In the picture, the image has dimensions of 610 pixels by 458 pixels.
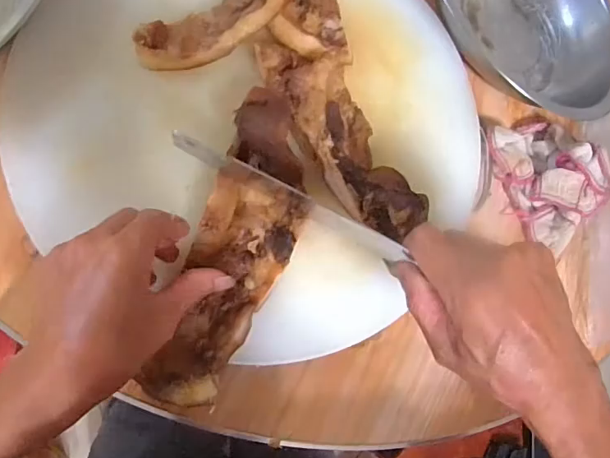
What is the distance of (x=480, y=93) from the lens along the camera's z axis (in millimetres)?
498

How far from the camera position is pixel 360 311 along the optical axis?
40.1 cm

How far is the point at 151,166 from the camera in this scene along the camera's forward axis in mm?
376

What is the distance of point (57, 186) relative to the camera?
353 millimetres

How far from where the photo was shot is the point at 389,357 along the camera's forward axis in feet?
1.417

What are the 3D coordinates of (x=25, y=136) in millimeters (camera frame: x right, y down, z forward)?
(-220, -75, 355)

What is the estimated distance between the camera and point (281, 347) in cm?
37.3

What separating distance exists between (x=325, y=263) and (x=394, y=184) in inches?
3.21

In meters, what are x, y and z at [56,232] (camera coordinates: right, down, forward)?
(-0.185, 0.004, 0.346)

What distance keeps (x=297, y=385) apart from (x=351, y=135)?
0.674 ft

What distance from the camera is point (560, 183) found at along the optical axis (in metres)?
0.465

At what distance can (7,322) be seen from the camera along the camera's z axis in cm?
34.8

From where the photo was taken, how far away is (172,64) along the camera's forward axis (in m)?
0.369

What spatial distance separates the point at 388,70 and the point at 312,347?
24.8cm

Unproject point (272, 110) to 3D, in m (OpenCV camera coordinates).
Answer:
(-0.022, -0.085, 0.360)
